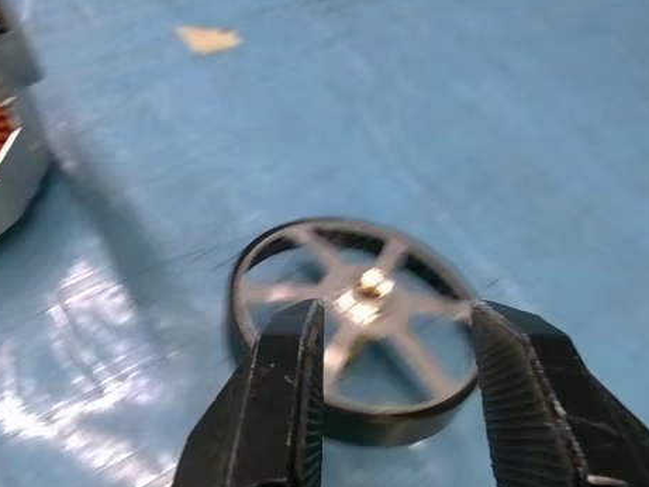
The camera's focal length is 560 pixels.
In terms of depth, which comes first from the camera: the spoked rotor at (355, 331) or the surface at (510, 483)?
the surface at (510, 483)
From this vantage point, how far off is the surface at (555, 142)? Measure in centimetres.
26.0 cm
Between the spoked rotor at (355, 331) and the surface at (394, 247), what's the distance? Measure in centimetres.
4.1 cm
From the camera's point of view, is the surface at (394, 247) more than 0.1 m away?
yes
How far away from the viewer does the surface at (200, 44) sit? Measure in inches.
11.2 in
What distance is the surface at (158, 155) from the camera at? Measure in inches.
9.4 in
